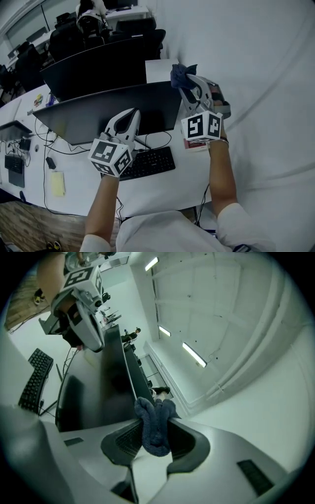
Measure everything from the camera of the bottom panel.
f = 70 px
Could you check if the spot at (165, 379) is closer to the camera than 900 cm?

Yep

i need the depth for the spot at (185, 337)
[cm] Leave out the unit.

303.2

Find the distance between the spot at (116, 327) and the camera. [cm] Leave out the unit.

35.2

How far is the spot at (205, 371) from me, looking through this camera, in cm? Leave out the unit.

269.0

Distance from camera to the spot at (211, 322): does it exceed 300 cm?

Nope

